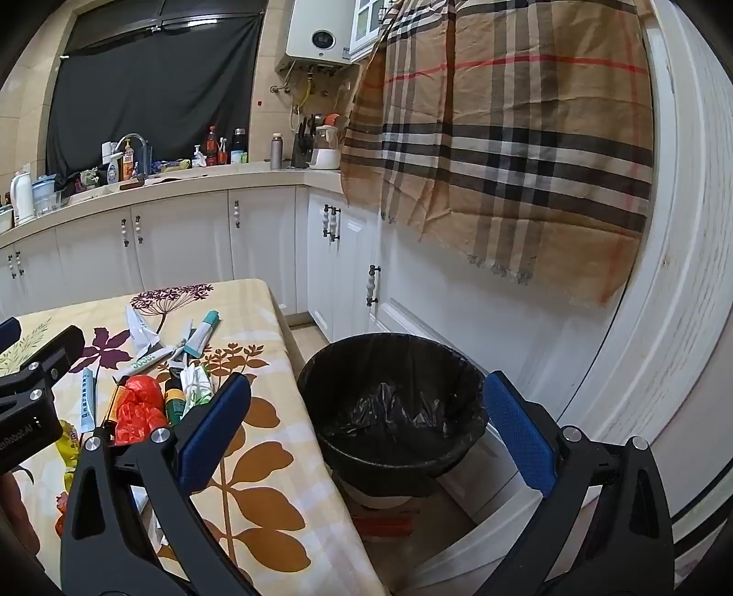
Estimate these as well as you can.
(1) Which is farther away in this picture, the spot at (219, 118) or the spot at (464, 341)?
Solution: Depth comparison of the spot at (219, 118) and the spot at (464, 341): the farther is the spot at (219, 118).
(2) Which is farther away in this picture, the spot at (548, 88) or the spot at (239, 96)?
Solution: Depth comparison of the spot at (548, 88) and the spot at (239, 96): the farther is the spot at (239, 96).
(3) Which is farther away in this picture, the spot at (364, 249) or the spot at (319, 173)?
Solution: Depth comparison of the spot at (364, 249) and the spot at (319, 173): the farther is the spot at (319, 173).
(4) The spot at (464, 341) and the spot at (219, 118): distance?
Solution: Straight-line distance, the spot at (464, 341) to the spot at (219, 118): 1.717 m.
